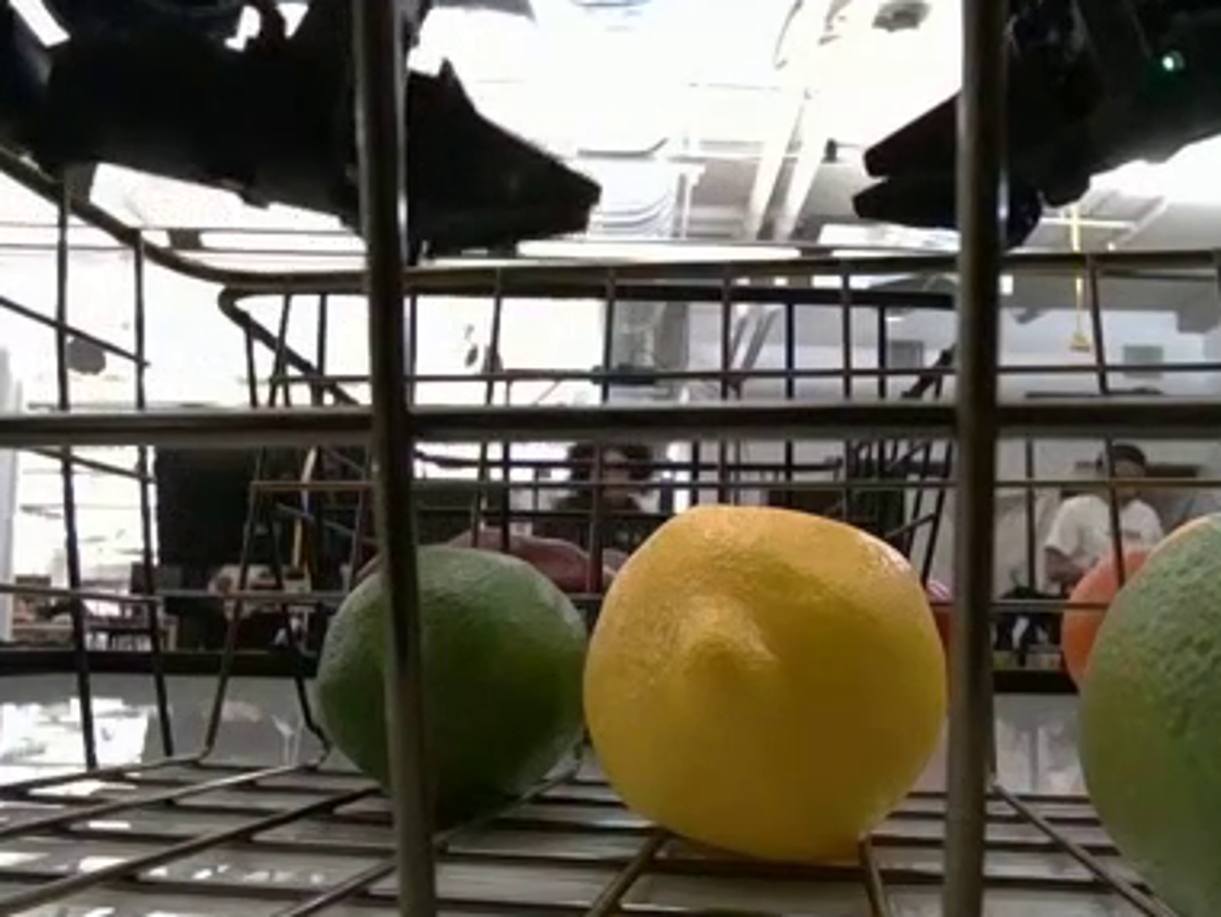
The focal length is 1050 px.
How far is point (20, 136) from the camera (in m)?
0.402
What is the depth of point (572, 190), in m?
0.425
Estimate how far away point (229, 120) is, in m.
0.403
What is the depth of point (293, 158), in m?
0.411
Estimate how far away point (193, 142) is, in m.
0.406
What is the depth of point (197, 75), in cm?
40.1
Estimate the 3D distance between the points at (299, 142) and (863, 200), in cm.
26.1
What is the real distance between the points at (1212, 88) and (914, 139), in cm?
13.2
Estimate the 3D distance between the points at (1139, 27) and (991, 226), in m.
0.130
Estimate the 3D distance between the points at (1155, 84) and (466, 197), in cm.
29.8
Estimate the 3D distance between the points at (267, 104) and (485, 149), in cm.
8.5
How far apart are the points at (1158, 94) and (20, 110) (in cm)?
47.0
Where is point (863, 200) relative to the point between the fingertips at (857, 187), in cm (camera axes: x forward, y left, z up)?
2.5, -0.8, 0.2
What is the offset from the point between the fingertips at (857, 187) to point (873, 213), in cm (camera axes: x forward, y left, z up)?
2.4, -1.2, -0.4
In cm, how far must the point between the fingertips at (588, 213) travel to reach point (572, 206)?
3.1
